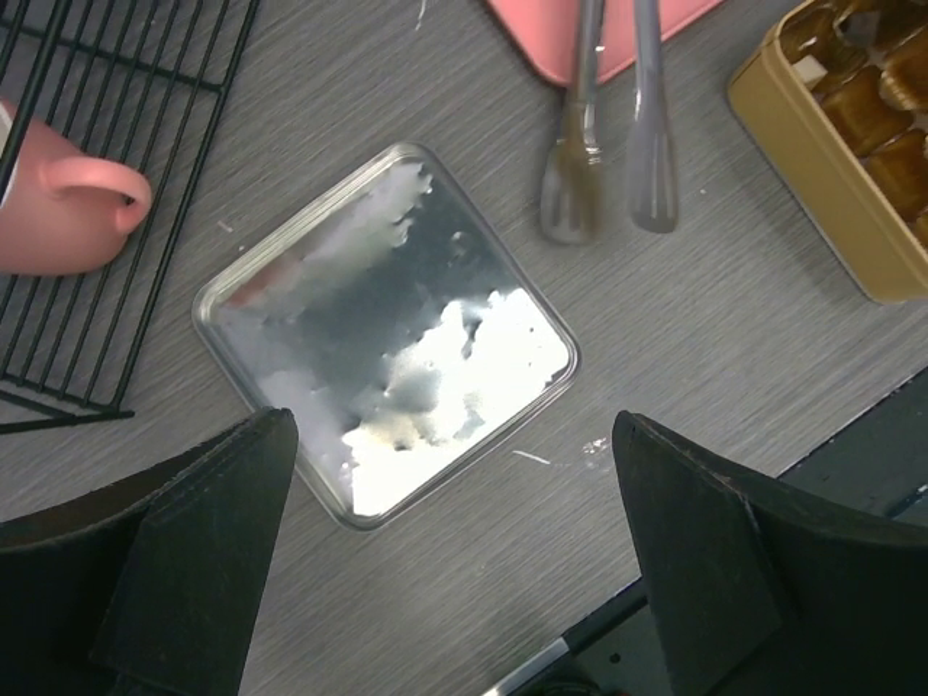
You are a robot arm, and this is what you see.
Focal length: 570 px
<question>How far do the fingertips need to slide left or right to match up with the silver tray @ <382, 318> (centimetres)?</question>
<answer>Left 4.8 centimetres</answer>
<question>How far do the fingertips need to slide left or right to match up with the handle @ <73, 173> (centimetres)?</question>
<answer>Left 17.3 centimetres</answer>
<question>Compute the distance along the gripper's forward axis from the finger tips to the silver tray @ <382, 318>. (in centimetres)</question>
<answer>16.4 centimetres</answer>
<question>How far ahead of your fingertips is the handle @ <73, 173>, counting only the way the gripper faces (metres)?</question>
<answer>0.144 metres</answer>
